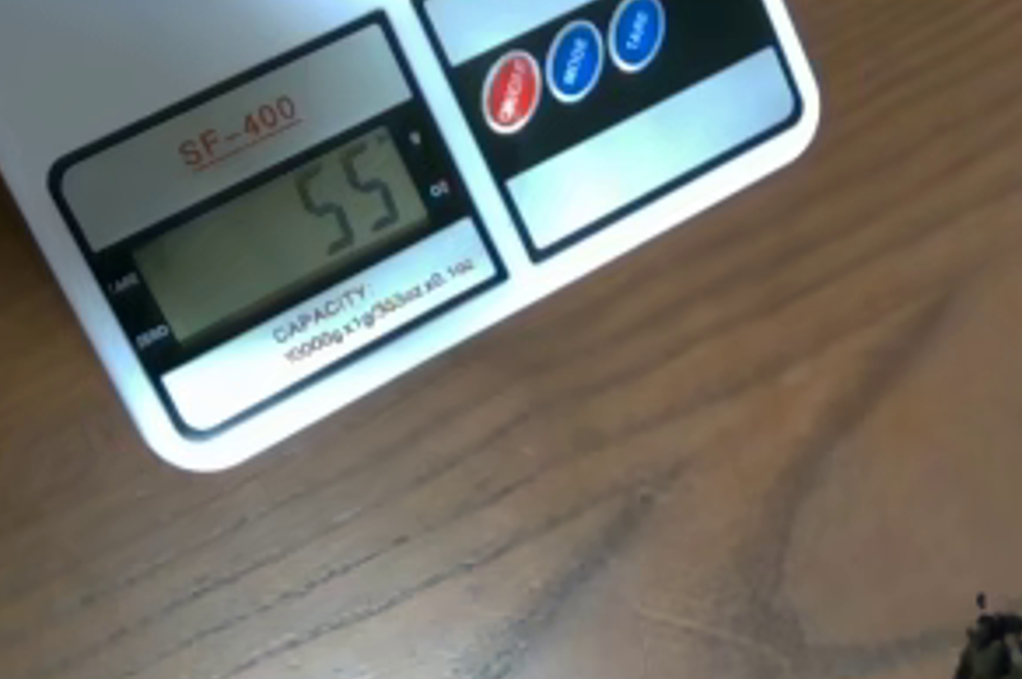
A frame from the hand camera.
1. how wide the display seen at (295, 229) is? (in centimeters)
1.9 cm
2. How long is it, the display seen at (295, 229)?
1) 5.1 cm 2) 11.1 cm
1
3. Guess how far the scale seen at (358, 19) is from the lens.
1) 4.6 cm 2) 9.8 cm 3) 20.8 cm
3
